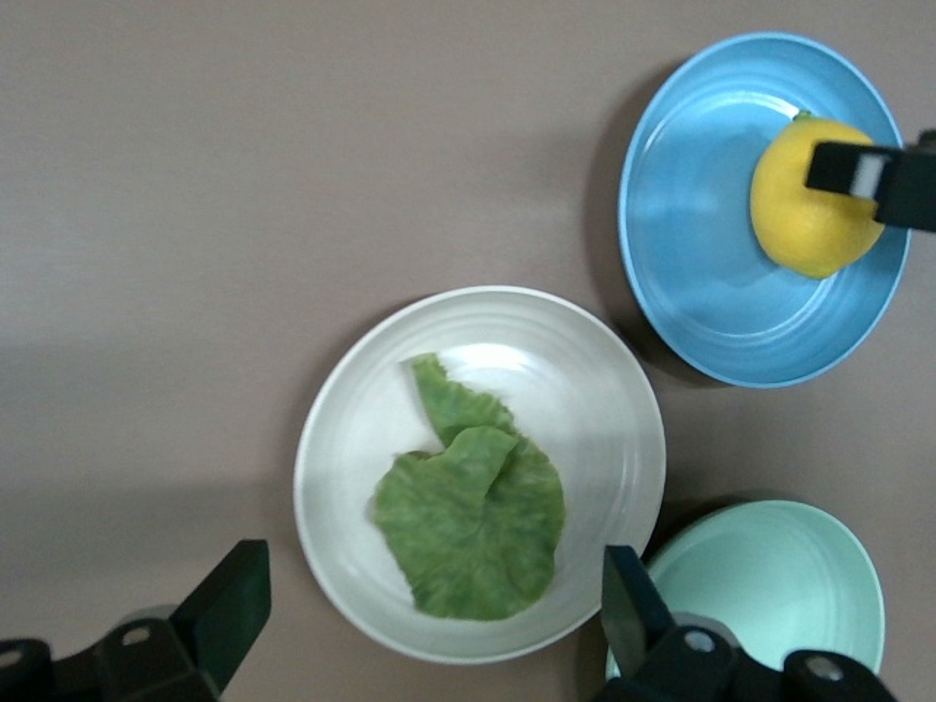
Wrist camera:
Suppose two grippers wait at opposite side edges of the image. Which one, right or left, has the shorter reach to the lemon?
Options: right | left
right

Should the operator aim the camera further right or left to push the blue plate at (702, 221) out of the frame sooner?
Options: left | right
left

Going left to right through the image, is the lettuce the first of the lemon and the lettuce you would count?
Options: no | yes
yes

